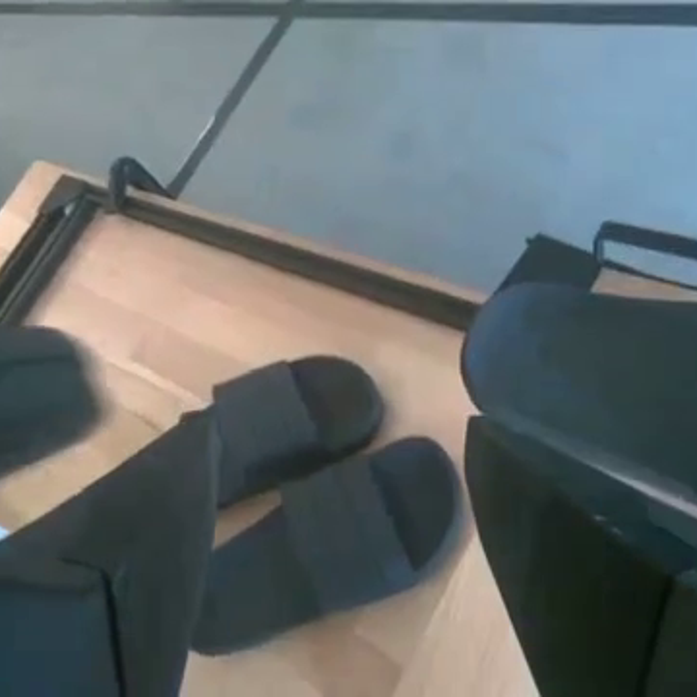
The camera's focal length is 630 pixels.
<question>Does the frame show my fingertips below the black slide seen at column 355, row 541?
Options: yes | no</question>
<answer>no</answer>
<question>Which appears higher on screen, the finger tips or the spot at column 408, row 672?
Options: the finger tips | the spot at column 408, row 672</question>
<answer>the finger tips</answer>
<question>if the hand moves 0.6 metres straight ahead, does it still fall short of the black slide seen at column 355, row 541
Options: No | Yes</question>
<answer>No</answer>
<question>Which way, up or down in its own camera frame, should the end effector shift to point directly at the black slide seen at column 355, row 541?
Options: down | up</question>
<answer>down</answer>
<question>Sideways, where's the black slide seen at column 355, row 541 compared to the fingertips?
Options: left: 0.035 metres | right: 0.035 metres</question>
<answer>right: 0.035 metres</answer>
